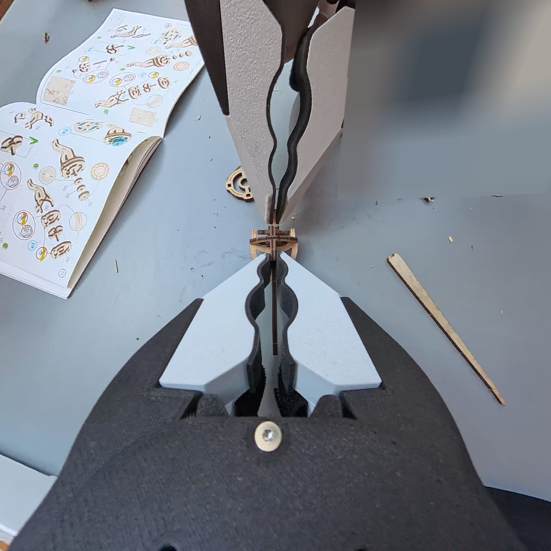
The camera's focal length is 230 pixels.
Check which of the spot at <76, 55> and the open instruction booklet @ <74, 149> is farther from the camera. the spot at <76, 55>
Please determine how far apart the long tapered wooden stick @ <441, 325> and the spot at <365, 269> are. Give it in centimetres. 5.7 cm
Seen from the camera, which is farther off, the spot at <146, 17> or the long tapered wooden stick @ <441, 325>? the spot at <146, 17>
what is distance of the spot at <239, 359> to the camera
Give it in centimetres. 7.1 cm
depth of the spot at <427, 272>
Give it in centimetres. 16.0 cm
